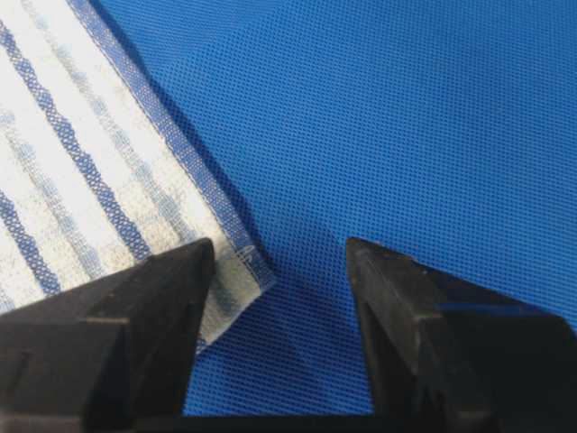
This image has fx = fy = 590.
Question: Q: distance between pixel (354, 71) and pixel (557, 244)?
A. 72.9 centimeters
B. 17.3 centimeters
C. 8.4 centimeters
D. 35.5 centimeters
Answer: C

Question: Find the distance between pixel (438, 189) and pixel (398, 66).
A. 8.9 centimeters
B. 2.4 centimeters
C. 1.3 centimeters
D. 4.6 centimeters
Answer: D

Question: depth of pixel (318, 284)
A. 17.1 centimeters
B. 70.0 centimeters
C. 27.3 centimeters
D. 43.7 centimeters
Answer: A

Question: Based on this photo, what's the distance between pixel (318, 284) and pixel (418, 152)?
A. 11.9 centimeters
B. 3.6 centimeters
C. 8.0 centimeters
D. 5.3 centimeters
Answer: D

Question: How far is pixel (398, 66) from where the picture was taken?
A. 6.3 centimeters
B. 19.7 centimeters
C. 13.5 centimeters
D. 9.2 centimeters
Answer: B

Question: Pixel (418, 152) is how far from the camera?
A. 12.1 centimeters
B. 5.2 centimeters
C. 7.9 centimeters
D. 18.4 centimeters
Answer: D

